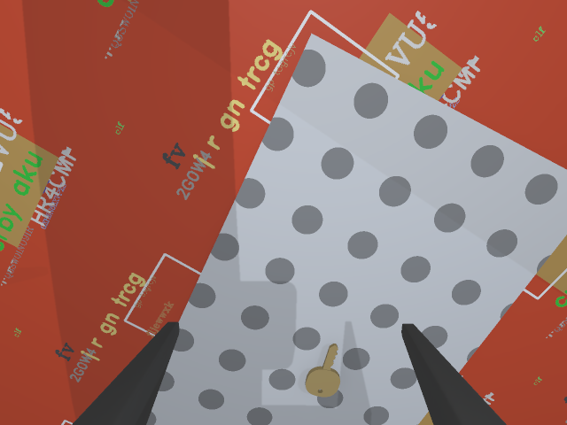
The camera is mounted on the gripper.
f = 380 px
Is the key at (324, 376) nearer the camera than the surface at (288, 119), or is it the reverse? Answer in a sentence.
The nearer to the camera, of the key at (324, 376) and the surface at (288, 119), is the surface at (288, 119).
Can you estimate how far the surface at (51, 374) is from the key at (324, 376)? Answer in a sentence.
The 3D distance between the key at (324, 376) and the surface at (51, 374) comes to 0.215 meters.
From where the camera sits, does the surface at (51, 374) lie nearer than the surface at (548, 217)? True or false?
false
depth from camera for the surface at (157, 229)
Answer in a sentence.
The camera is separated from the surface at (157, 229) by 0.261 meters.
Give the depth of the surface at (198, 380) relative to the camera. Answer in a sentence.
The surface at (198, 380) appears at a camera distance of 0.302 meters.
